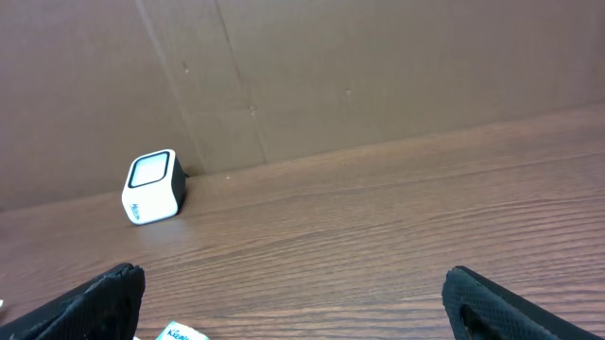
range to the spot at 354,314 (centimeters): 28.8
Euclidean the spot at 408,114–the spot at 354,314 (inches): 16.4
